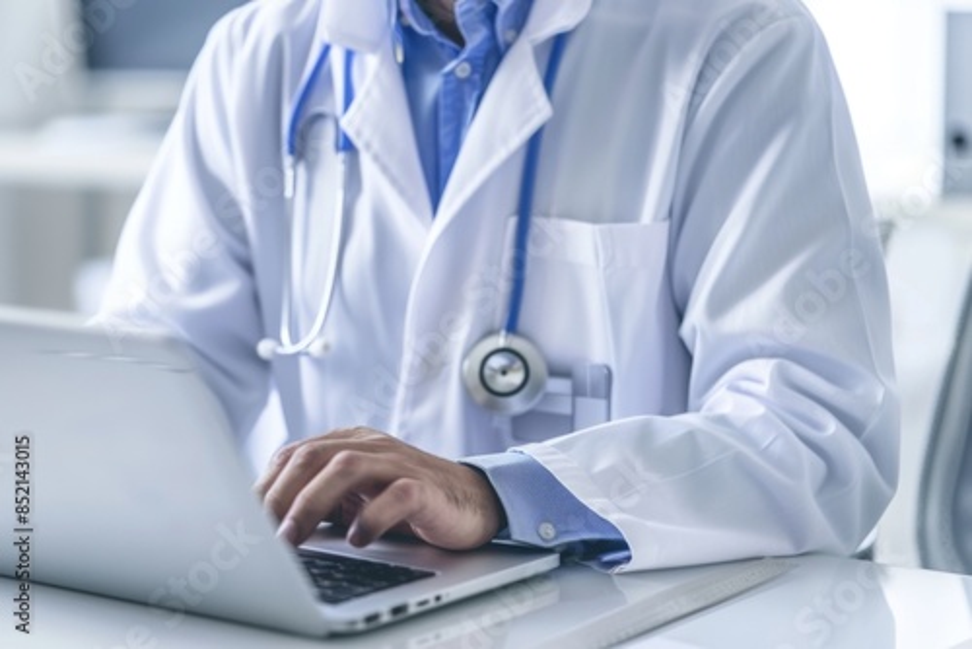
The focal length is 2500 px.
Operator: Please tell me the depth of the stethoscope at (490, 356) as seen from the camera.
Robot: 174.1 cm
